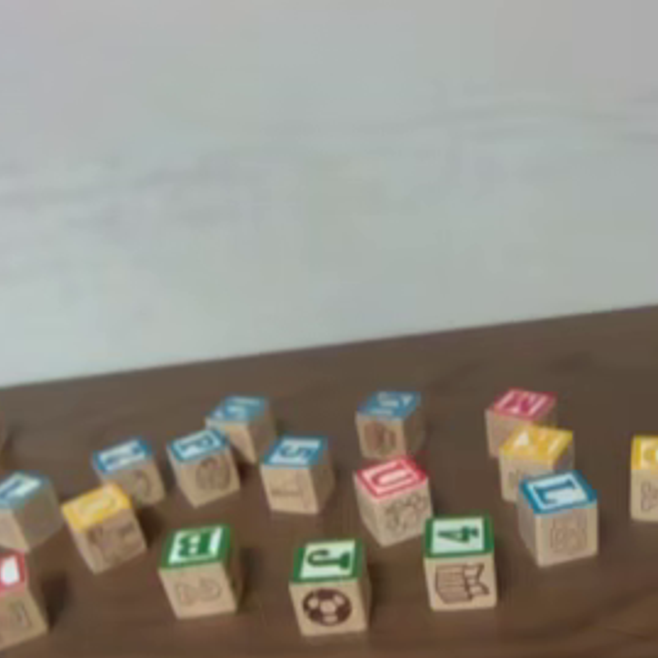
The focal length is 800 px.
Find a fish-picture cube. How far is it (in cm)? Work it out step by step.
Position in the image: (392, 480)
Edges: (385, 464), (406, 539)
Span in pixels = √((406 − 385)² + (539 − 464)²) = 78 px
Physical span ≈ 3.9 cm
Distance from the camera = focal length × physical span ÷ span in pixels = 800 × 3.9 ÷ 78 = 40.0 cm
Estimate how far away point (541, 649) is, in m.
0.327
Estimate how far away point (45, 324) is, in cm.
61.8
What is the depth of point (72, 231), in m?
0.582
